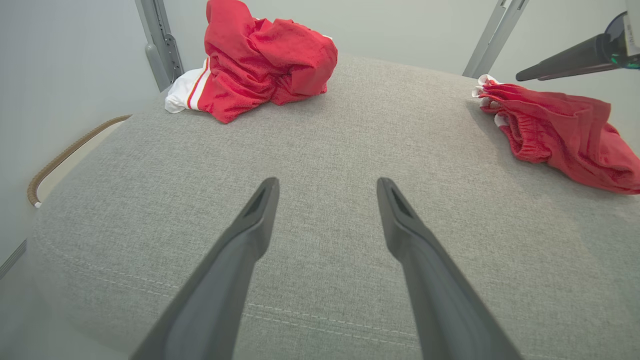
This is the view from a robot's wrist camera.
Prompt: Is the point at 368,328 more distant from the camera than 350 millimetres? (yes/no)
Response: No

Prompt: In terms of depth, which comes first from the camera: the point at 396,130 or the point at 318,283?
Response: The point at 318,283

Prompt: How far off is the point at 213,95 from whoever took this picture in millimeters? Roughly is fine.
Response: 285 millimetres

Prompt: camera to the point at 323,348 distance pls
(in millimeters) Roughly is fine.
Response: 171 millimetres

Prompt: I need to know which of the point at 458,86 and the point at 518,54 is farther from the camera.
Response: The point at 518,54

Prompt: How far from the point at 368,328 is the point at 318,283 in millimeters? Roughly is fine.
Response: 48 millimetres

